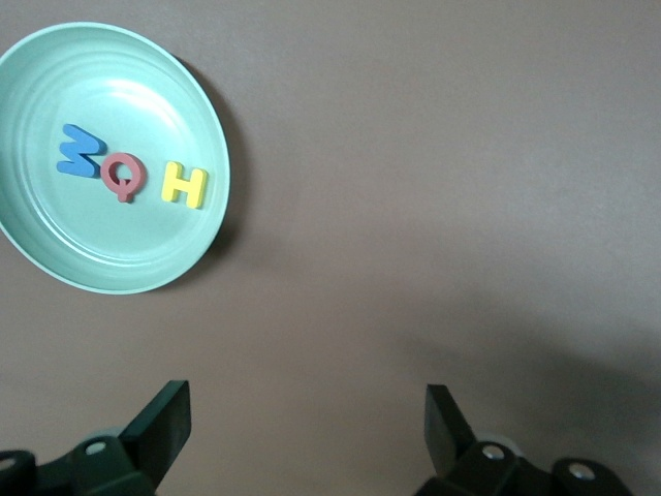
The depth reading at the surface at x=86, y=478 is 91 millimeters.
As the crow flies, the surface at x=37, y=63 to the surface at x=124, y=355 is 248 millimeters.
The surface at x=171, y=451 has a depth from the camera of 134 millimeters.
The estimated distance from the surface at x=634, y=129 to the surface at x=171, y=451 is 361 millimeters.
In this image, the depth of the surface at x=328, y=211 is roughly 325 millimeters.
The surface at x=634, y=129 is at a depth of 298 millimeters.
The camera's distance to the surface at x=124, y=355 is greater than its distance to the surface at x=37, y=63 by 70 millimeters.
